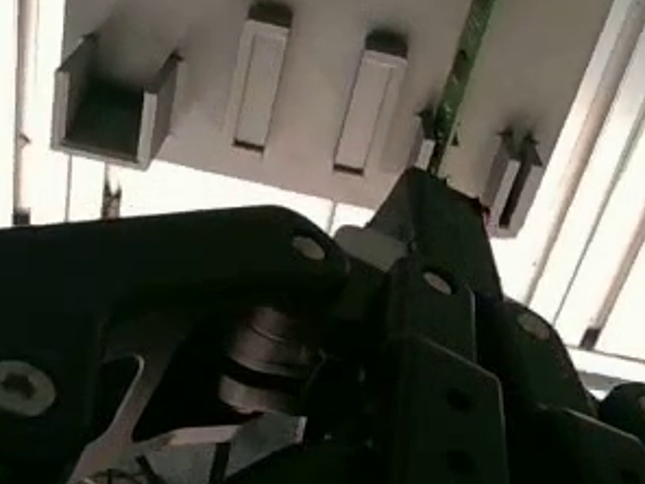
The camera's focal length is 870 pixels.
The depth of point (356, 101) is 35.0 centimetres.
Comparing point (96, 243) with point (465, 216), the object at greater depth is point (465, 216).
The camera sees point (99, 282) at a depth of 9.4 centimetres.
